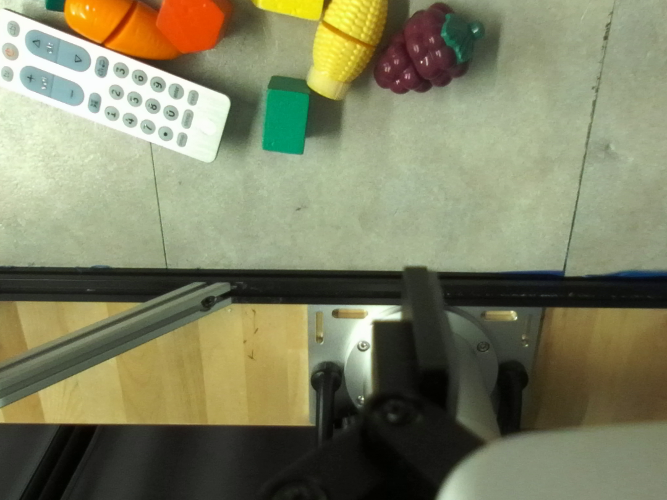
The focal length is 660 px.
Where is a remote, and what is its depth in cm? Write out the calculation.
Position in the image: (59, 69)
Edges: (93, 120), (118, 53)
Span in pixels = sqrt((118 - 93)^2 + (120 - 53)^2) = 72 px
Physical span ≈ 4.7 cm
Depth = focal length * physical span / span in pixels = 660 * 4.7 / 72 = 43.1 cm
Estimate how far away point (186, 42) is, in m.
0.39
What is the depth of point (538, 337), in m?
0.54
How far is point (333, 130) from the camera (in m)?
0.46
